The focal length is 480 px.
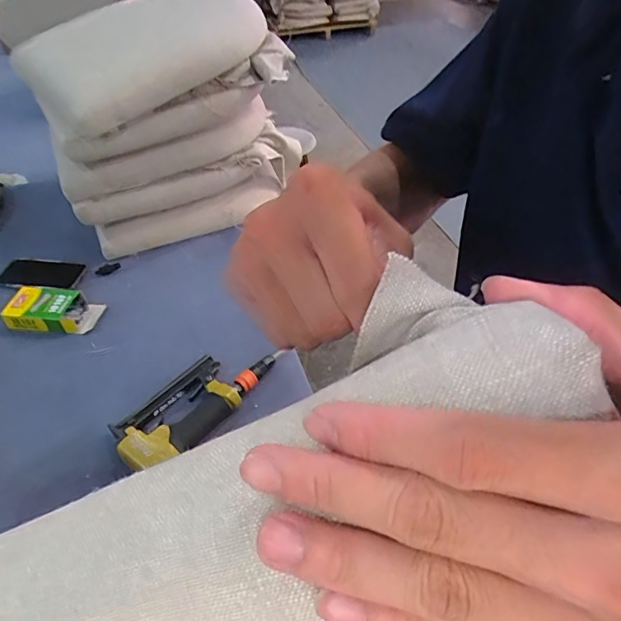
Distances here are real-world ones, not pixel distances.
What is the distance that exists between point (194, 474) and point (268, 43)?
0.901 m

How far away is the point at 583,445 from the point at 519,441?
13 mm

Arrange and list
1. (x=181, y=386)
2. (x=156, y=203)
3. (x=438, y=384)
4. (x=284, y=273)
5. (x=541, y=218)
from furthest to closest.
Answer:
(x=156, y=203) → (x=181, y=386) → (x=541, y=218) → (x=284, y=273) → (x=438, y=384)

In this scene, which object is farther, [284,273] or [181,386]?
[181,386]

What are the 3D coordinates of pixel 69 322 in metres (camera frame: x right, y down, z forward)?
(-0.424, 0.021, 0.838)

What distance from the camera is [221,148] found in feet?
3.172

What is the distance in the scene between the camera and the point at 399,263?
0.172m

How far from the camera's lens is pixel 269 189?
1.113 meters

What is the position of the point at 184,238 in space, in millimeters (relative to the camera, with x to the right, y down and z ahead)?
(-272, -156, 1030)

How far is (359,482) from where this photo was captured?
0.122 meters

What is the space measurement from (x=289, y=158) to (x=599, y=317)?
96.6cm

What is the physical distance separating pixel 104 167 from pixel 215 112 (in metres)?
0.224

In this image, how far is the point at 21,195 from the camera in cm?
113.9

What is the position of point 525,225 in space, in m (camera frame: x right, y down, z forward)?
(0.119, -0.047, 0.262)

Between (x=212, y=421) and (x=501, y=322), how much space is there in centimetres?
58.5

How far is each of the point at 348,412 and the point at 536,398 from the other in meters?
0.050

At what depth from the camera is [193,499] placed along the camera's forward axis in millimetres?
158

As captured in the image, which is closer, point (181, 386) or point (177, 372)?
point (181, 386)

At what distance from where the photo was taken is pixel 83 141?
786 millimetres

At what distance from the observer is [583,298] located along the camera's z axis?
5.97 inches

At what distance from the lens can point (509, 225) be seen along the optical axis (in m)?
0.274

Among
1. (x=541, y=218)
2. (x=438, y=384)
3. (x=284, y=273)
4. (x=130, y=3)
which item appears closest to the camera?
(x=438, y=384)

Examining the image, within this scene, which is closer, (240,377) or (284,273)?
(284,273)
